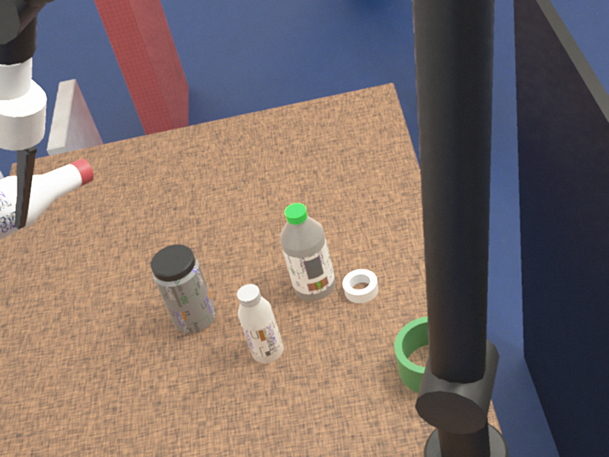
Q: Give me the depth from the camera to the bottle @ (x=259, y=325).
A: roughly 1.21 meters
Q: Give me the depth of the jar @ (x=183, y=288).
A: roughly 1.26 meters
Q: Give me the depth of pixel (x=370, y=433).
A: roughly 1.15 meters
